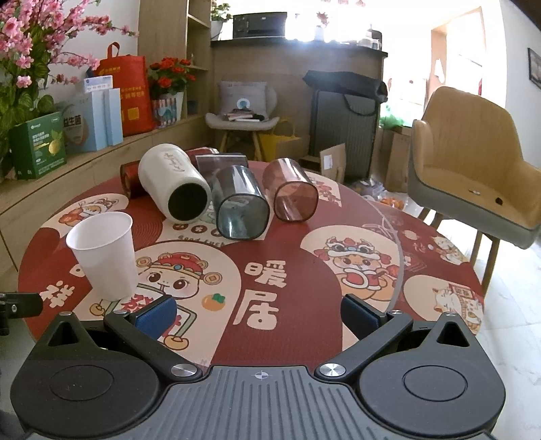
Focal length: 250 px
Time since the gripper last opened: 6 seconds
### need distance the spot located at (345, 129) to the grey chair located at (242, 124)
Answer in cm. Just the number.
68.5

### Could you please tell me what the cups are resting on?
a round table

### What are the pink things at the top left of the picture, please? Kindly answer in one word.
flowers

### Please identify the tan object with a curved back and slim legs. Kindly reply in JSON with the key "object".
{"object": "chair"}

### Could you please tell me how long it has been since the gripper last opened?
6 seconds

